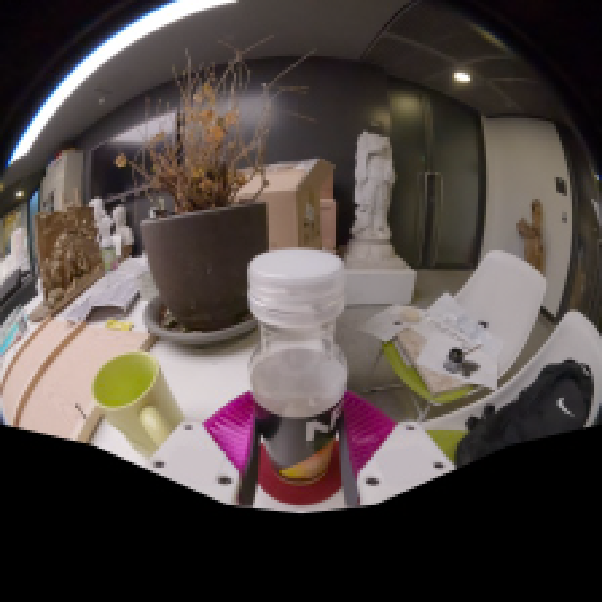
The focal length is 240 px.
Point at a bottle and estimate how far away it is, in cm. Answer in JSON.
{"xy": [296, 372], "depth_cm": 8.9}
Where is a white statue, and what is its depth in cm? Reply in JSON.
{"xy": [374, 173], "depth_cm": 170.2}
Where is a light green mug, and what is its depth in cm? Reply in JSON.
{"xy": [133, 393], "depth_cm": 18.7}
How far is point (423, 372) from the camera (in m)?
0.621
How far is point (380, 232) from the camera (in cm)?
194.9
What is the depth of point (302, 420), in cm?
9.5
